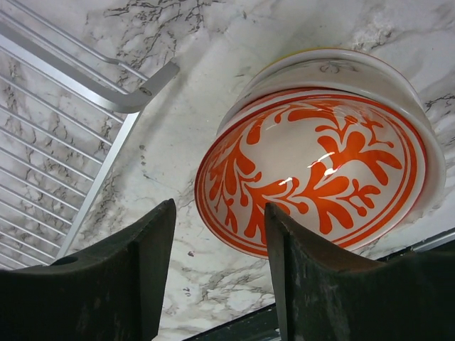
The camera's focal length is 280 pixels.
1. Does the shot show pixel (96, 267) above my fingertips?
No.
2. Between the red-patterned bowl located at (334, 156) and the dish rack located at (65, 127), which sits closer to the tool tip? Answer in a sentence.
The red-patterned bowl, it's closer.
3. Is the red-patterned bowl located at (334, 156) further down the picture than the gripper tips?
No.
